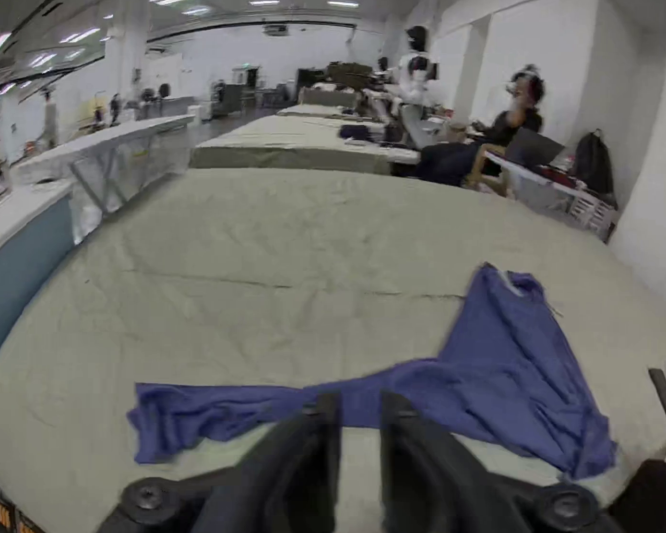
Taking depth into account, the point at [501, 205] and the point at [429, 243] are 0.61 metres apart.
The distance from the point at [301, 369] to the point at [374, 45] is 8.74 metres.
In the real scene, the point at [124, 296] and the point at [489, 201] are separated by 1.23 metres, point to point.
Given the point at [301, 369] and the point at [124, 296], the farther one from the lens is the point at [124, 296].
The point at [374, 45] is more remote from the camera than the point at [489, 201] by 5.11 metres.
